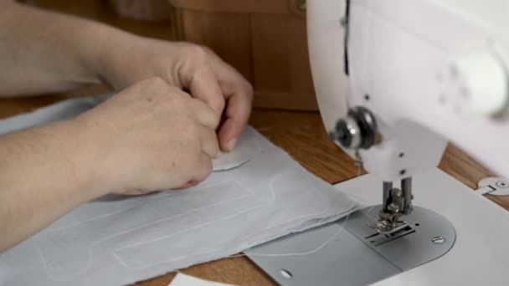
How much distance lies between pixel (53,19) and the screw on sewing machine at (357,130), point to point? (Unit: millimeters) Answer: 395 mm.
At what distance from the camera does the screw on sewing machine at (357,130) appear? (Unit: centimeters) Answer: 74.3 cm.
